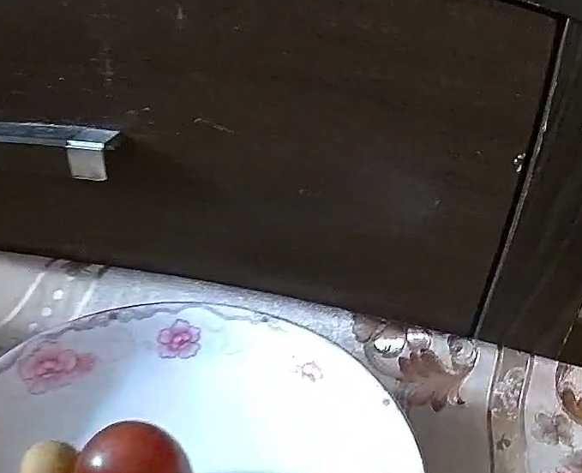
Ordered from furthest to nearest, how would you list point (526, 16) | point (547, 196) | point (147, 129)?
point (147, 129), point (547, 196), point (526, 16)

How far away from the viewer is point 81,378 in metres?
0.261

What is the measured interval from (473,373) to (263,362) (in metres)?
0.105

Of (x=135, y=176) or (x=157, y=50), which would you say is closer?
(x=157, y=50)

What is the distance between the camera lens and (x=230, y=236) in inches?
12.25

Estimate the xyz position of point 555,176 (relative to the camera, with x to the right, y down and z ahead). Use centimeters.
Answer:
(11.6, -3.1, 26.3)

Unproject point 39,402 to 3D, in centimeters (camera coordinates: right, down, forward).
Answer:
(-10.5, 6.7, 24.5)

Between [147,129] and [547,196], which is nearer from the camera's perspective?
[547,196]

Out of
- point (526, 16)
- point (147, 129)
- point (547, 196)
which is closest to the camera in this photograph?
point (526, 16)

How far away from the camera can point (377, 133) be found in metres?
0.275

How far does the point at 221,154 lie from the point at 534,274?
0.154m

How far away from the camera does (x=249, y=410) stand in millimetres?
260

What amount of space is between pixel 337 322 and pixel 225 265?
62 millimetres

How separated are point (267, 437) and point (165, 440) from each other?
6.1 cm

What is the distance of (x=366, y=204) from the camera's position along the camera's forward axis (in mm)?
290

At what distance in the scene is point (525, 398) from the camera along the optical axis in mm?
292

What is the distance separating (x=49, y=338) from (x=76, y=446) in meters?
0.050

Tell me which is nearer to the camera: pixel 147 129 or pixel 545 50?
pixel 545 50

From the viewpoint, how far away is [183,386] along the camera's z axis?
10.57 inches

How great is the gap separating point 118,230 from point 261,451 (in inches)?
5.52

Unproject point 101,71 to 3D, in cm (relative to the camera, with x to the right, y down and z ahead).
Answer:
(-8.4, -8.1, 28.4)

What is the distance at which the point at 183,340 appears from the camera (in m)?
0.279

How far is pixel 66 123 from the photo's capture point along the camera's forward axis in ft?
0.981
